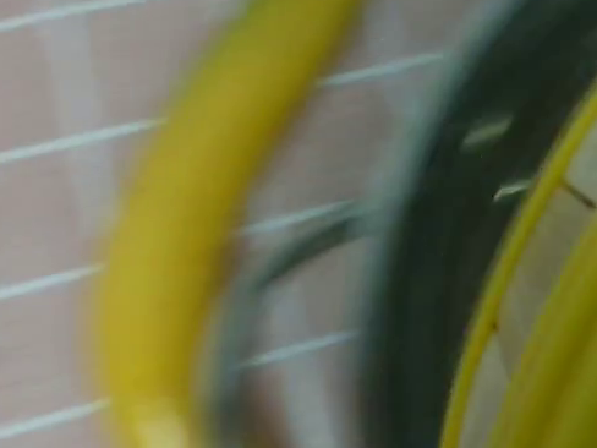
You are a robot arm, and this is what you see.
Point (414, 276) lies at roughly 26.5 centimeters from the camera.
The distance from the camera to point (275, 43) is 32.5 centimeters.
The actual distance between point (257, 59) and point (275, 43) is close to 0.7 centimeters.
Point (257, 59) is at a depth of 32.4 centimeters.
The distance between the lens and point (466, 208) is 26.9 centimeters.
